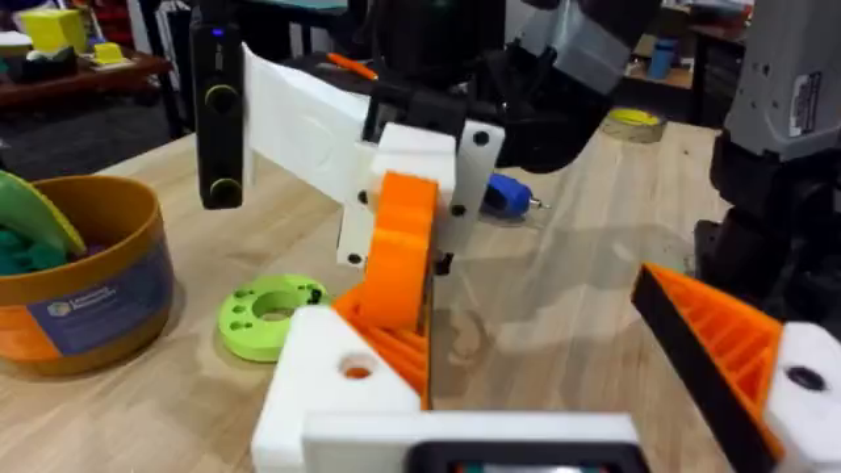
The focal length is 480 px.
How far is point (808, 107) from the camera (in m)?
0.33
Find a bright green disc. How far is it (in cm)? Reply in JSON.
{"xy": [270, 315], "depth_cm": 39.7}
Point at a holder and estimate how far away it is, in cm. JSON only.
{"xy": [255, 338], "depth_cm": 35.3}
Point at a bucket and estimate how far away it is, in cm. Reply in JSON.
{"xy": [79, 281], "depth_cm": 29.8}
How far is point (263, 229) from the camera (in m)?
0.51
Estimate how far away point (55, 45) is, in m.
1.33
